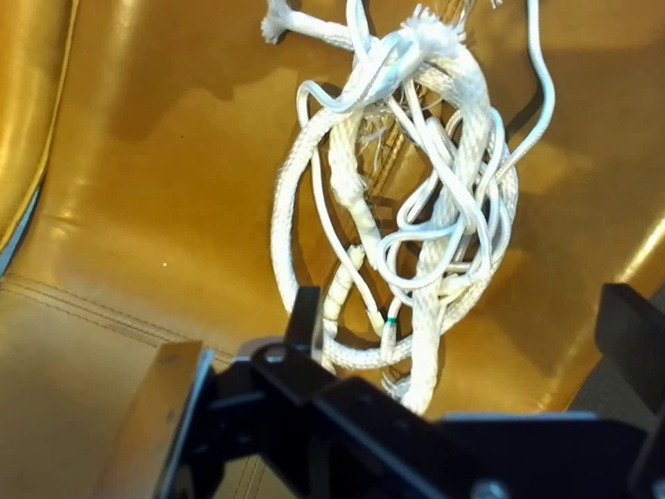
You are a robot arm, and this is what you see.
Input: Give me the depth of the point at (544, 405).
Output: 39.1 cm.
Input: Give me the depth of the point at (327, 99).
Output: 31.5 cm.
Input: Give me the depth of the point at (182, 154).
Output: 35.6 cm.
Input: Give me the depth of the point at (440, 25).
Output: 30.2 cm.
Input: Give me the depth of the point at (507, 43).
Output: 31.5 cm.
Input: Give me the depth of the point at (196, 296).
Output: 38.4 cm.
